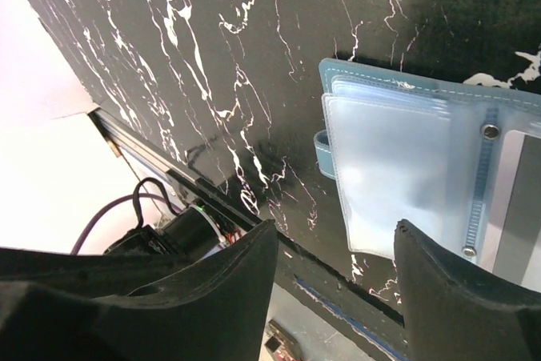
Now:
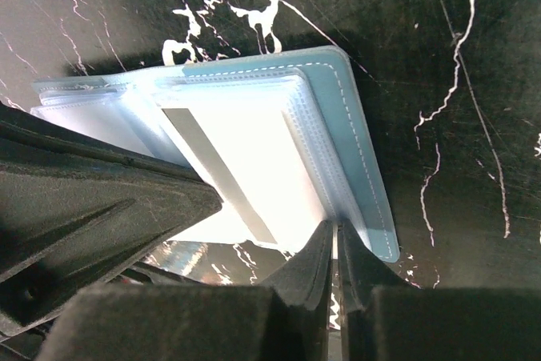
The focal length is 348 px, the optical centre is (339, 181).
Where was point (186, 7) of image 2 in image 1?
[537, 53]
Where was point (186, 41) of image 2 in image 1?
[507, 80]
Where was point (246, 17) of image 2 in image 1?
out of view
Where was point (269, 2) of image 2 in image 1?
out of view
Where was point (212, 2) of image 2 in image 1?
out of view
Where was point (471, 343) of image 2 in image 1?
on the gripper
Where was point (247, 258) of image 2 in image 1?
hidden
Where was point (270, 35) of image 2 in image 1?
out of view
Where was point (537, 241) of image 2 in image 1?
out of view
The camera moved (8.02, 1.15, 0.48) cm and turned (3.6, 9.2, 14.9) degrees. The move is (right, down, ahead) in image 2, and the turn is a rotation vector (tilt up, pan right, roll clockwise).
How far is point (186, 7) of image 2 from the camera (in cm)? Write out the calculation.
Same point in image 1: (537, 53)
Lens distortion: small
Corrected for the turn = (537, 53) rotated by (-3.6, -9.2, -14.9) degrees = (433, 49)
Disparity in x = 433 - 186 = 247 px
Pixels from centre = 433 - 339 = 94 px
Depth = (focal length · move right - pixels from centre · move ahead) / disparity = (348 · 8.02 - 94 · 0.48) / 247 = (2790.96 - 45.12) / 247 = 2745.84 / 247 = 11.1 cm
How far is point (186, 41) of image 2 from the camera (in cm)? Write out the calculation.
Same point in image 1: (507, 80)
Lens distortion: small
Corrected for the turn = (507, 80) rotated by (-3.6, -9.2, -14.9) degrees = (415, 78)
Disparity in x = 415 - 186 = 229 px
Pixels from centre = 415 - 339 = 76 px
Depth = (focal length · move right - pixels from centre · move ahead) / disparity = (348 · 8.02 - 76 · 0.48) / 229 = (2790.96 - 36.48) / 229 = 2754.48 / 229 = 12.0 cm
